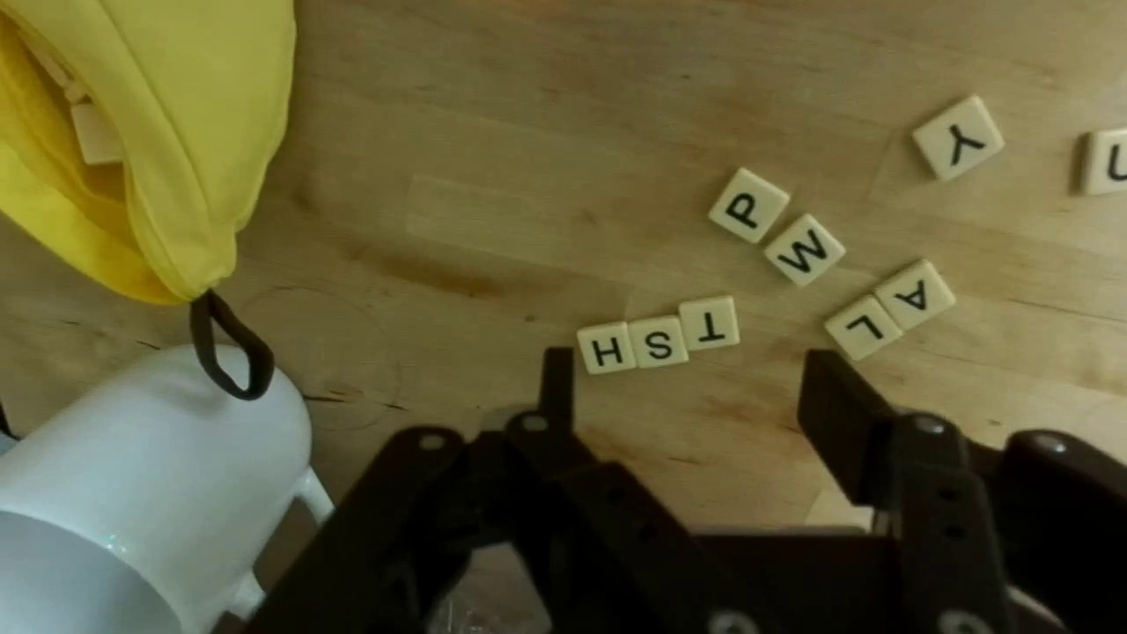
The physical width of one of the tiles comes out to 0.7 inches.
